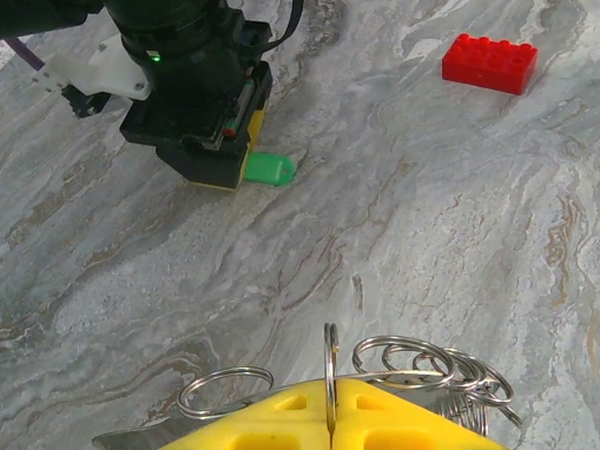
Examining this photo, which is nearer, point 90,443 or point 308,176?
point 90,443

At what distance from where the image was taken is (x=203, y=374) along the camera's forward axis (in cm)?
28.7

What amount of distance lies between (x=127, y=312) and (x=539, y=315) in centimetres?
26.6

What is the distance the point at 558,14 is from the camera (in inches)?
14.99

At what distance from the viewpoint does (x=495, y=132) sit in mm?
329

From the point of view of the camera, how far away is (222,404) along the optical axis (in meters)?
0.27

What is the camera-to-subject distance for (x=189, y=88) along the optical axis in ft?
0.87

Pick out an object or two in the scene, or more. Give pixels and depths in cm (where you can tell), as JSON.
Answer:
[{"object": "counter", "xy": [469, 223], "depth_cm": 29.4}, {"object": "keyring", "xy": [404, 358]}]

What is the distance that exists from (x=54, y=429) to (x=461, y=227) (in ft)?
0.94

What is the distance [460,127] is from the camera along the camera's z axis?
34.0 cm

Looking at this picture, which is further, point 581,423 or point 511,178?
point 511,178

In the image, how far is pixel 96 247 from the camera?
1.224 ft

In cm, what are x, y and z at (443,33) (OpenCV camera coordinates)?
(12.7, -17.0, 40.5)

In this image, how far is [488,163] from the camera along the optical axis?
0.32m

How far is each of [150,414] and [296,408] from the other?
9.24 inches

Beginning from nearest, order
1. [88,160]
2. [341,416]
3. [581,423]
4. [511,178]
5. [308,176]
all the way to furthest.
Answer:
[341,416] → [581,423] → [511,178] → [308,176] → [88,160]

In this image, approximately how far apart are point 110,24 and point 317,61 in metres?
0.31

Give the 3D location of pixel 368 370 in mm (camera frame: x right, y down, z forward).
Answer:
(39, 82, 258)
